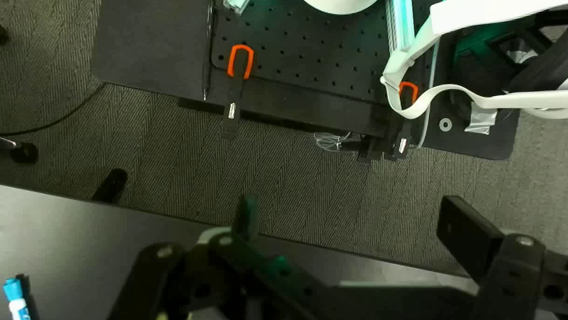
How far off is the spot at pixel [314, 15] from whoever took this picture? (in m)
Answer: 0.45 m
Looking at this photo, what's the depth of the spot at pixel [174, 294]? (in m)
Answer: 0.10 m
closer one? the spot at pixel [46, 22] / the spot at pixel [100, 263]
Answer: the spot at pixel [100, 263]
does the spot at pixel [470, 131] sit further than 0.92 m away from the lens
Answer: no
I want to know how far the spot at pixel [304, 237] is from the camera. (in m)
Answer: 1.28 m
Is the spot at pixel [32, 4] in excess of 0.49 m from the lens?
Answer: yes
